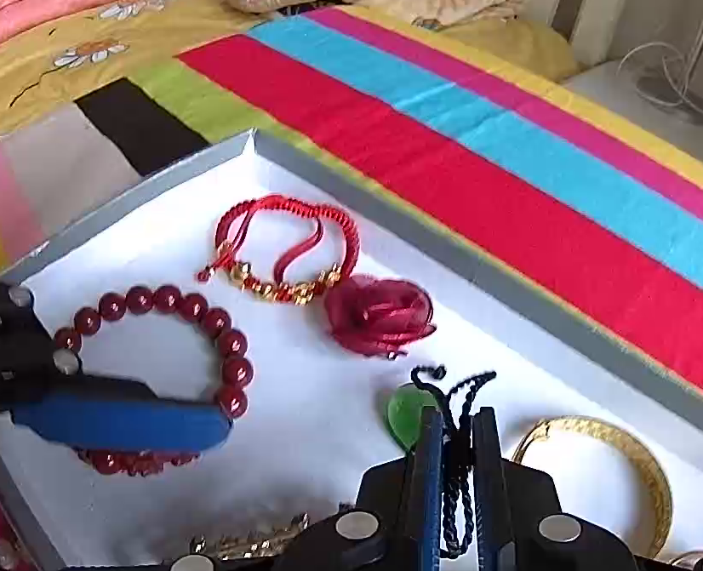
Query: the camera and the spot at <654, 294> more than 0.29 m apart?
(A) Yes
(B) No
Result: B
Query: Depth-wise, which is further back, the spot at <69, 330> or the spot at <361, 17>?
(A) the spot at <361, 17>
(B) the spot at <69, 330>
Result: A
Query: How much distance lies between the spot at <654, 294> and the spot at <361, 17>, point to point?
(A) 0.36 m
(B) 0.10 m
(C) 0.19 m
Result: A
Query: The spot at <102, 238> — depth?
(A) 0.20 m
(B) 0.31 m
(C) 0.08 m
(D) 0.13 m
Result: A
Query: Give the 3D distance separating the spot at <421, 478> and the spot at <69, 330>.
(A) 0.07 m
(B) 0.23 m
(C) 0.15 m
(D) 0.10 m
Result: C
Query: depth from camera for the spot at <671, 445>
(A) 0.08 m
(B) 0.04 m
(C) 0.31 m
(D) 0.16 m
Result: D
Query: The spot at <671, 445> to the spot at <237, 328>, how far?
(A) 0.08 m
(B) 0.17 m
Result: B
